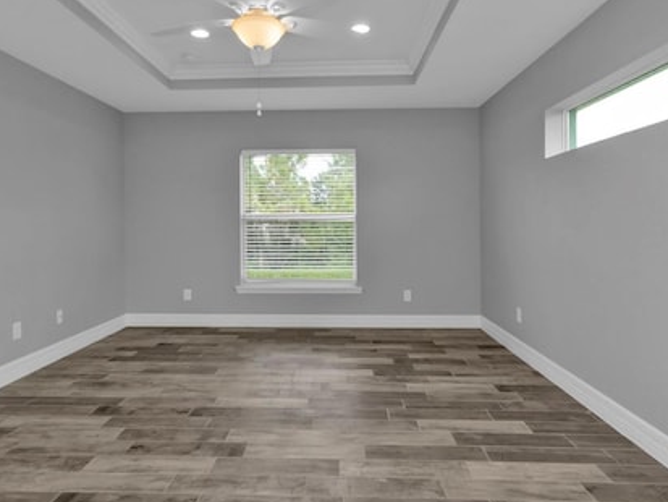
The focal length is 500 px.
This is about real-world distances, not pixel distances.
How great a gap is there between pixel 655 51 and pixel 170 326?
16.3 feet

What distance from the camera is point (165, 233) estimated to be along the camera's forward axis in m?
5.61

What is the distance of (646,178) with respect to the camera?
2.64m

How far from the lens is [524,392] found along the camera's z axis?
11.6 feet

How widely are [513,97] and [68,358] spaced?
15.0 feet

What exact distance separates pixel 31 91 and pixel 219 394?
9.25 ft

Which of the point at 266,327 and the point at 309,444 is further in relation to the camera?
the point at 266,327

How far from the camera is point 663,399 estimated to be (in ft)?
8.32

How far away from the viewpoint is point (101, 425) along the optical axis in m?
2.87

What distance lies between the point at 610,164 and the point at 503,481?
1.88m

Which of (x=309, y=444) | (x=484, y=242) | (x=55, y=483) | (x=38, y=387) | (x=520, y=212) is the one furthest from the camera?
(x=484, y=242)

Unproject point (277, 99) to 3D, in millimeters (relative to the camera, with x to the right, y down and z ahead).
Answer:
(-588, -1551, 5034)

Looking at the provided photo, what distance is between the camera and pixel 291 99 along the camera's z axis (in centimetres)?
505

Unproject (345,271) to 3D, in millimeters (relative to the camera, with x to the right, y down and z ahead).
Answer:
(114, 221, 5664)

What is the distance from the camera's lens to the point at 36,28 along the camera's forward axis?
309 centimetres

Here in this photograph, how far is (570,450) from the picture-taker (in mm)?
2643

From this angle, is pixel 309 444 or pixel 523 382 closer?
pixel 309 444

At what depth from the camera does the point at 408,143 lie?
5.56 m

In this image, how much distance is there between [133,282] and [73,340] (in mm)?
1213

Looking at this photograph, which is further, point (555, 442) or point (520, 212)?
point (520, 212)

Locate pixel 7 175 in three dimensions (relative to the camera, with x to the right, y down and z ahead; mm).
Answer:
(-2449, -565, 3585)

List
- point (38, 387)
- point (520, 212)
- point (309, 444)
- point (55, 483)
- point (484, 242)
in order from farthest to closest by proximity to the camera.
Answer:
point (484, 242) → point (520, 212) → point (38, 387) → point (309, 444) → point (55, 483)

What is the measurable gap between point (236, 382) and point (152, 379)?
2.16 ft
